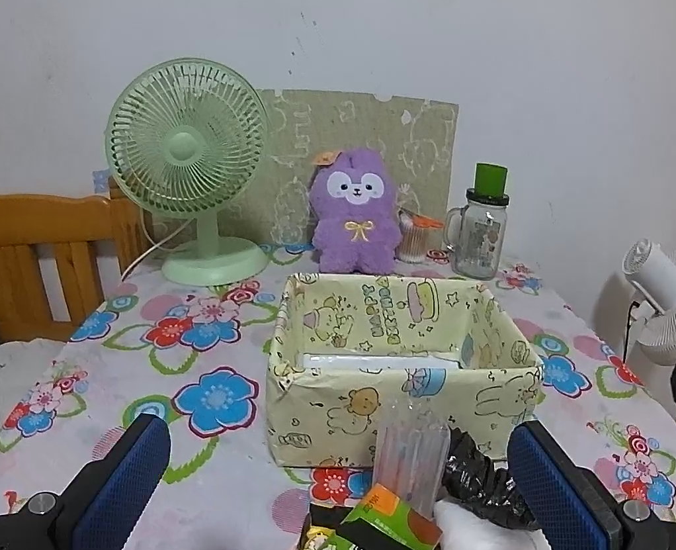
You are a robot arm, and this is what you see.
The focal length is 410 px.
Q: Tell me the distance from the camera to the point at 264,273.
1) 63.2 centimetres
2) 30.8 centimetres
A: 1
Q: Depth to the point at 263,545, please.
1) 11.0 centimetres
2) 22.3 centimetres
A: 2
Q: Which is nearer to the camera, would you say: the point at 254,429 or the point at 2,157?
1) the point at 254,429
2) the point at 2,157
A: 1
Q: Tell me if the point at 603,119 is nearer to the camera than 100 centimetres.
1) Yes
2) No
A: 1
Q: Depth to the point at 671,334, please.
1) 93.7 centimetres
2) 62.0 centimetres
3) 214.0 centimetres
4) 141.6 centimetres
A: 2
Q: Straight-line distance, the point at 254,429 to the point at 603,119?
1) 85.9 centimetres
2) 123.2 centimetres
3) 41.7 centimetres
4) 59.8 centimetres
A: 1
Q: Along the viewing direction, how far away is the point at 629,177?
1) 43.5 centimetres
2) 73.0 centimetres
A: 2
